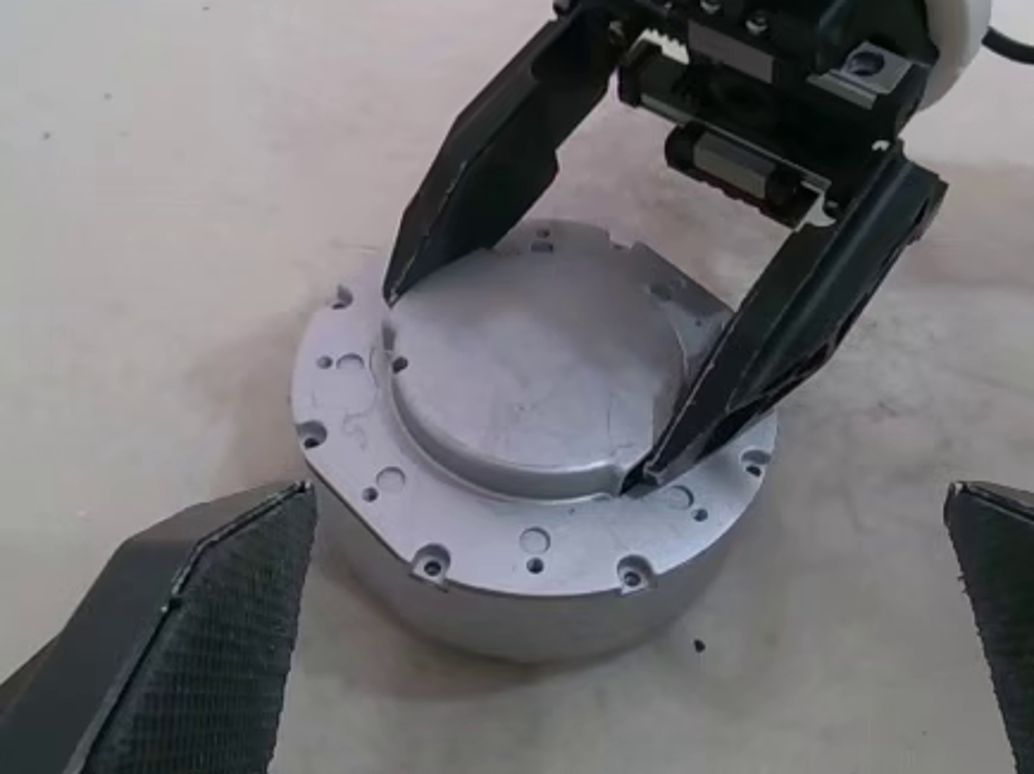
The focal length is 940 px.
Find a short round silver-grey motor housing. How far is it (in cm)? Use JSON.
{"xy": [475, 415], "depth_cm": 16.7}
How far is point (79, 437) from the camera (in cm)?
19.4
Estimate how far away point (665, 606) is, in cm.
17.0
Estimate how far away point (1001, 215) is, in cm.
26.6
